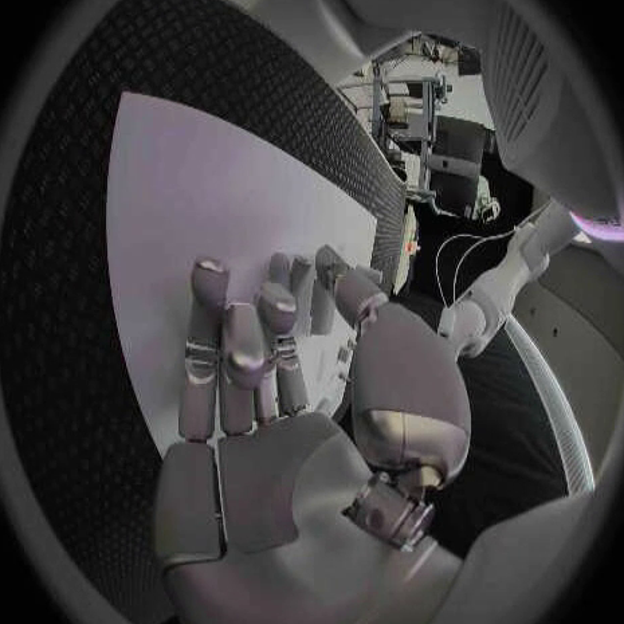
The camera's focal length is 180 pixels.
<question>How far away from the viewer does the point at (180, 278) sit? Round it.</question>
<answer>Looks like 0.08 m.</answer>
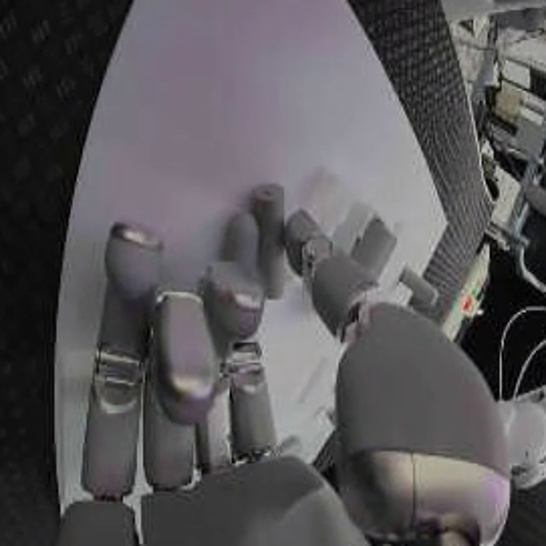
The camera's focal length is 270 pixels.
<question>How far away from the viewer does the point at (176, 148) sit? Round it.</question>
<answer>Looks like 0.10 m.</answer>
